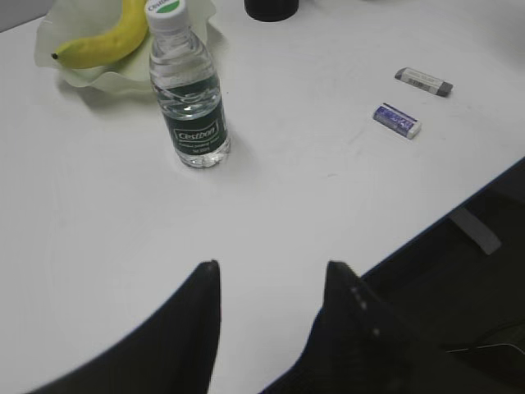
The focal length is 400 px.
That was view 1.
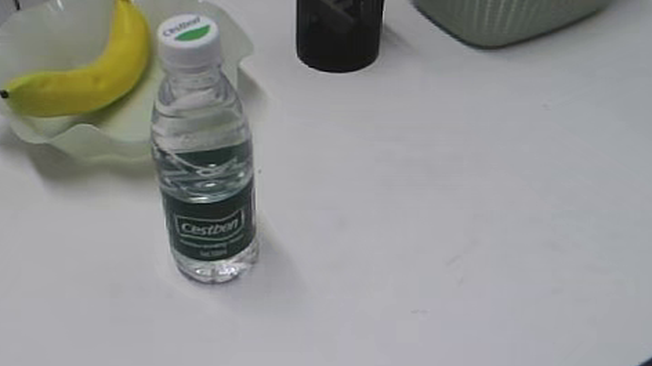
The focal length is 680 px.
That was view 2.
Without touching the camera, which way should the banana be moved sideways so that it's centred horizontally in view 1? Right.
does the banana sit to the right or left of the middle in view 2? Left.
